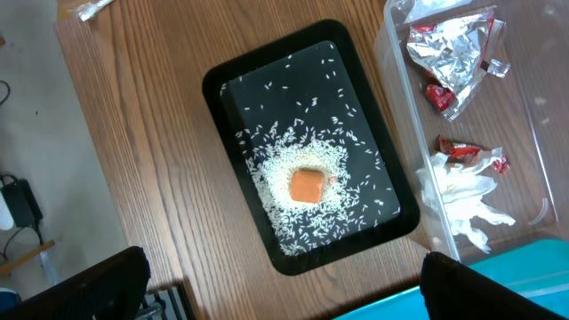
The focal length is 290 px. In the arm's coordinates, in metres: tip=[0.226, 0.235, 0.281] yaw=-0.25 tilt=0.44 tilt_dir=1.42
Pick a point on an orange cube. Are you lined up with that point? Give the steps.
Orange cube: at (307, 181)
Spot straight below the gripper: (294, 184)
Error right in the image: about 0.016 m
Error up in the image: about 0.003 m
Image right, in the arm's axes = (cos(yaw), sin(yaw)) = (cos(-0.25), sin(-0.25)) = (0.969, -0.247)
Image up, in the arm's axes = (-sin(yaw), cos(yaw)) = (0.247, 0.969)
Move = error right * image right + error up * image up = 0.016 * (0.969, -0.247) + 0.003 * (0.247, 0.969) = (0.016, -0.001) m
Goal = tip + move = (0.226, 0.235) + (0.016, -0.001) = (0.242, 0.234) m
Length of the move = sqrt(0.016^2 + (-0.001)^2) = 0.016 m
Lined up (within 0.02 m)? 0.016 < 0.02, so yes
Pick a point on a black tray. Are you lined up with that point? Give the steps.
Black tray: at (253, 67)
Spot straight below the gripper: (294, 184)
Error right in the image: about -0.055 m
Error up in the image: about 0.150 m
Image right, in the arm's axes = (cos(yaw), sin(yaw)) = (cos(-0.25), sin(-0.25)) = (0.969, -0.247)
Image up, in the arm's axes = (-sin(yaw), cos(yaw)) = (0.247, 0.969)
Move = error right * image right + error up * image up = -0.055 * (0.969, -0.247) + 0.150 * (0.247, 0.969) = (-0.016, 0.159) m
Goal = tip + move = (0.226, 0.235) + (-0.016, 0.159) = (0.210, 0.394) m
Length of the move = sqrt((-0.016)^2 + 0.159^2) = 0.160 m
Lined up (within 0.02 m)? 0.160 >= 0.02, so no
